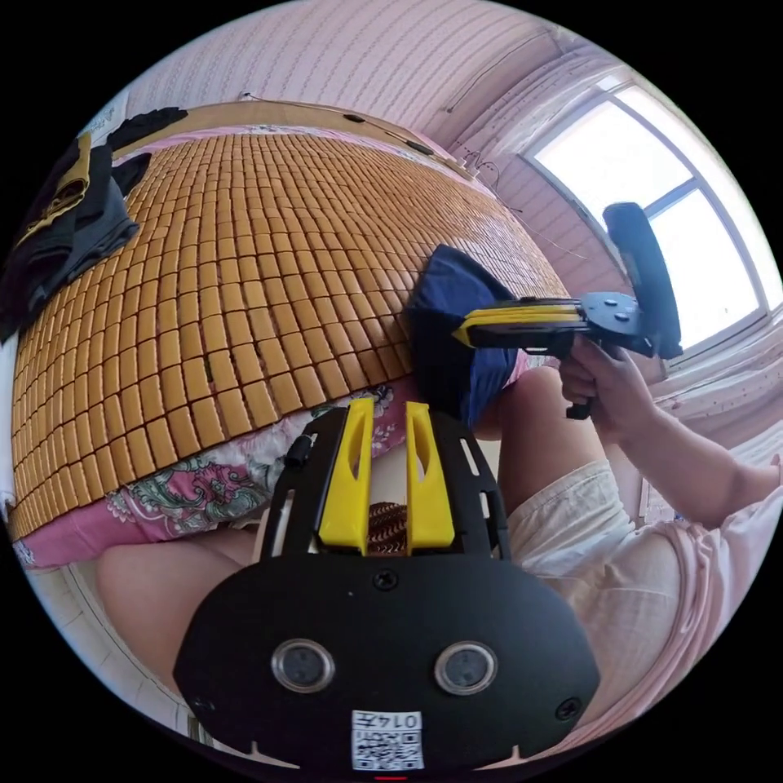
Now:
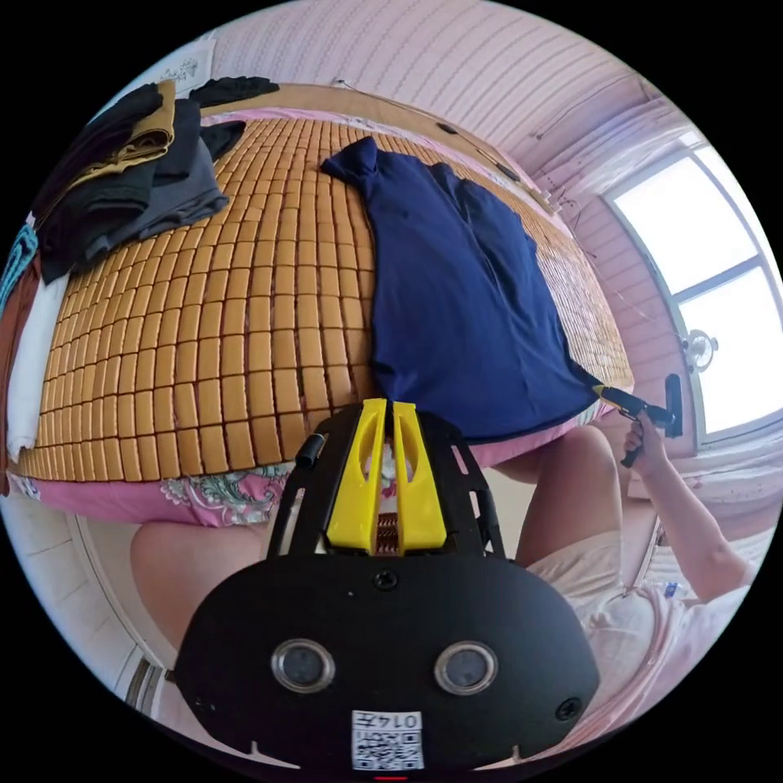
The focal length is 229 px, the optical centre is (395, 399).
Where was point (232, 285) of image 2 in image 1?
[144, 298]
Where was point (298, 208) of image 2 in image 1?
[199, 216]
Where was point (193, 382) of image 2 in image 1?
[117, 392]
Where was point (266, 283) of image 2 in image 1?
[172, 287]
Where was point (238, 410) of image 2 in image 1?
[156, 408]
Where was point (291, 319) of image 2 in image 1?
[195, 312]
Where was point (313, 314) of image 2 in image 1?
[215, 303]
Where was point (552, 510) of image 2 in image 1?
[524, 453]
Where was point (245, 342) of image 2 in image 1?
[158, 343]
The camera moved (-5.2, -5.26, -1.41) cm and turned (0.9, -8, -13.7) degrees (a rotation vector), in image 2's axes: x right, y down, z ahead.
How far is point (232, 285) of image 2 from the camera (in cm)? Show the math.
Same point in image 1: (144, 298)
Lens distortion: too large to triangulate
Estimated depth ≈ 21.0 cm
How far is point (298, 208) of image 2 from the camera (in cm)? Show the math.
Same point in image 1: (199, 216)
Lens distortion: too large to triangulate
Estimated depth ≈ 26.9 cm
